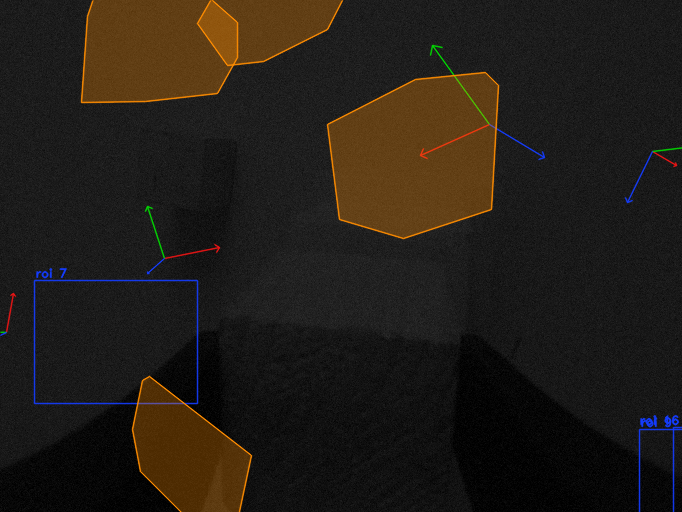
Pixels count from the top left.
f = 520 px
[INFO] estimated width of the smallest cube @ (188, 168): 5.3 cm
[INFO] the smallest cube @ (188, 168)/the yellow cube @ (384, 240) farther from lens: the smallest cube
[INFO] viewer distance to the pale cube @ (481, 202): 21.3 cm
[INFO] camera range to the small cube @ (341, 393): 9.8 cm
